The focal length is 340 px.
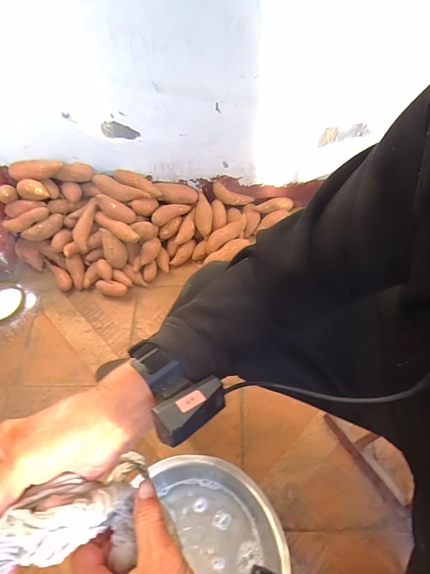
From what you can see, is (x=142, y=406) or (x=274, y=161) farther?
(x=274, y=161)

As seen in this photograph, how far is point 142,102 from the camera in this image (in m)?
0.866

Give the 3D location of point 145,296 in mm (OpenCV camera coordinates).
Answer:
(-213, 29, 1025)

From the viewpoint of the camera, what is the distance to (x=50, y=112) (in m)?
0.876

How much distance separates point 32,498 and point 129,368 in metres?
0.122

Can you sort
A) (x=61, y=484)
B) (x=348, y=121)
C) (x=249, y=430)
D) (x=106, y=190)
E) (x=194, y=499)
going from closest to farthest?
(x=61, y=484)
(x=194, y=499)
(x=249, y=430)
(x=348, y=121)
(x=106, y=190)

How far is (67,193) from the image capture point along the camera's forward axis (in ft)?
3.342

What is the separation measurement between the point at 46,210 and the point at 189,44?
59.1 centimetres

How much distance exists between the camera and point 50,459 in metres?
0.269

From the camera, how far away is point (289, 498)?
73.3cm

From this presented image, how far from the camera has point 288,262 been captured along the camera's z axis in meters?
0.318

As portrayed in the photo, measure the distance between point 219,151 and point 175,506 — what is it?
91.8 cm

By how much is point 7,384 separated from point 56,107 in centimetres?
73.9

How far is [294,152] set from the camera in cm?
100.9

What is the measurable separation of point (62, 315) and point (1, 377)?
0.224 metres

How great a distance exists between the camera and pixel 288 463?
0.771 m

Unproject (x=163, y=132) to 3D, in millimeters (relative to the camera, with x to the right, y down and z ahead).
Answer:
(-144, -429, 936)

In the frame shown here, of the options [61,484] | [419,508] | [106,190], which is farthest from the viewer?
[106,190]

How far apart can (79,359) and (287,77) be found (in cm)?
89.9

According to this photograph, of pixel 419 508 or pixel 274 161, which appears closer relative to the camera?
pixel 419 508

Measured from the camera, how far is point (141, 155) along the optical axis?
0.987m

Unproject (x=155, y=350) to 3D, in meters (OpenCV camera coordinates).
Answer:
(-0.057, 0.060, 0.323)

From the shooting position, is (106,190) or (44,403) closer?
(44,403)
